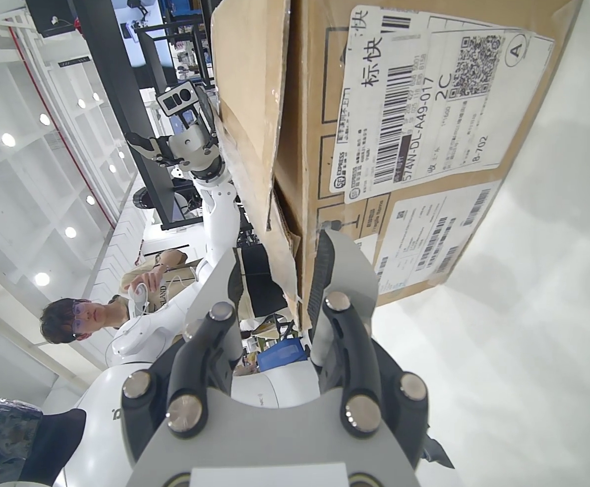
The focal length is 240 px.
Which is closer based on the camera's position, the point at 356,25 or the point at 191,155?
the point at 356,25

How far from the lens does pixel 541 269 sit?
163 mm

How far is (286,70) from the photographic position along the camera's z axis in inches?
3.72

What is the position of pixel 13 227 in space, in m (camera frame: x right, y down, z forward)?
(-3.730, -0.205, 2.799)

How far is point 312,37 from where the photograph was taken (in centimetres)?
8.2

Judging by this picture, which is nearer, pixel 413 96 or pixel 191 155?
pixel 413 96

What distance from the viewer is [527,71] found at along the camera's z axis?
0.119m

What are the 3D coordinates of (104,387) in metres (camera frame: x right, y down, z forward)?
(-0.394, 0.299, 0.468)

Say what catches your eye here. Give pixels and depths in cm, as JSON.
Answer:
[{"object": "labelled end wall", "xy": [421, 126], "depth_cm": 12.1}]

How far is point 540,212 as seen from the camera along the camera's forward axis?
157 mm

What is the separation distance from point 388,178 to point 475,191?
0.084m

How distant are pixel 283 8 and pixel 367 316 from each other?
4.48 inches

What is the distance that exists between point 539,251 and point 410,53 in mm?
161

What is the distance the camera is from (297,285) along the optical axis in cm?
17.7

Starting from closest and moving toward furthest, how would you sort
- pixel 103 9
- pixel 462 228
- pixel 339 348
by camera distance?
pixel 339 348, pixel 462 228, pixel 103 9

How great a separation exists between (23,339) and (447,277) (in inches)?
162.84

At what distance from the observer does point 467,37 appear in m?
0.098

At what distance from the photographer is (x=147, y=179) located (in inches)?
30.35
